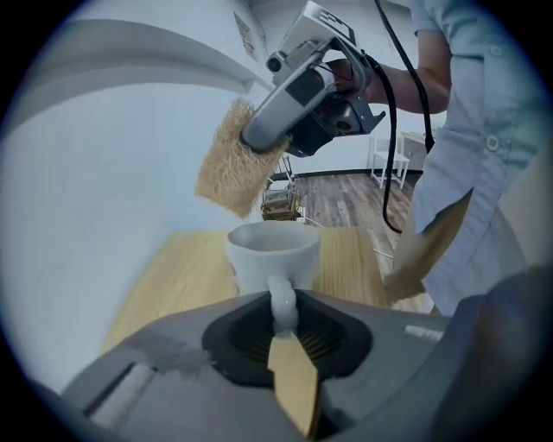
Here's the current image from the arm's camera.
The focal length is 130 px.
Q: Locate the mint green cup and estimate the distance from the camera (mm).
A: I can't spot any mint green cup.
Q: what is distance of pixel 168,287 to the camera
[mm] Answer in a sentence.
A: It's 221mm away.
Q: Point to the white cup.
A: 272,255
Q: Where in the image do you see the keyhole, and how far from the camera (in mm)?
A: This photo doesn't show any keyhole.
